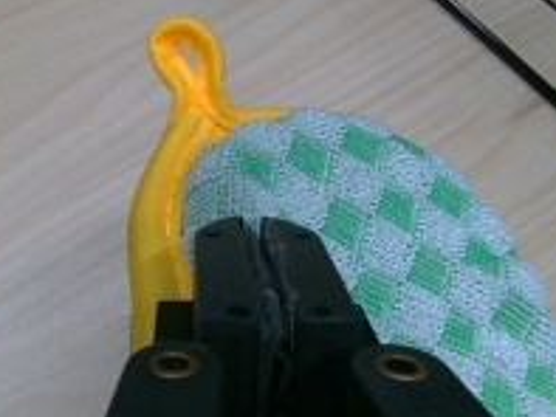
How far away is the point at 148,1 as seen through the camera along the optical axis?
270 mm

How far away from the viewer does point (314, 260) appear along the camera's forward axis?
9.9cm

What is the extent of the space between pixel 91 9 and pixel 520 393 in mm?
220

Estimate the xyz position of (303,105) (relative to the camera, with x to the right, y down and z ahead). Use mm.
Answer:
(9, -41, 254)

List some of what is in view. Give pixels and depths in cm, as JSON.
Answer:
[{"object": "cloth", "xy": [421, 226], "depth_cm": 16.4}]

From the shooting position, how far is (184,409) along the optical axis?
64 mm

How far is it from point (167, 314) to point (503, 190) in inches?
7.56

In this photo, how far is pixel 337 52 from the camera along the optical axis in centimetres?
27.3

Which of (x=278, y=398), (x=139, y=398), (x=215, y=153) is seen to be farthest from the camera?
(x=215, y=153)

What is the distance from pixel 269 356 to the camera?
8.5 centimetres

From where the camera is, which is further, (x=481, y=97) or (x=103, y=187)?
(x=481, y=97)

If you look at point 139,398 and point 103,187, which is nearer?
point 139,398

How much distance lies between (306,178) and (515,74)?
6.66 inches

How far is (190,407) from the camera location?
6.4cm

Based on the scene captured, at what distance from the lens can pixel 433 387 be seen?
0.07 m

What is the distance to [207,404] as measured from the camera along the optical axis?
0.07 m

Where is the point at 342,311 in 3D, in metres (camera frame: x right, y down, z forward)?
(0.009, 0.014, 0.084)

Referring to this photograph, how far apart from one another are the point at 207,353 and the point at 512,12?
0.921 feet
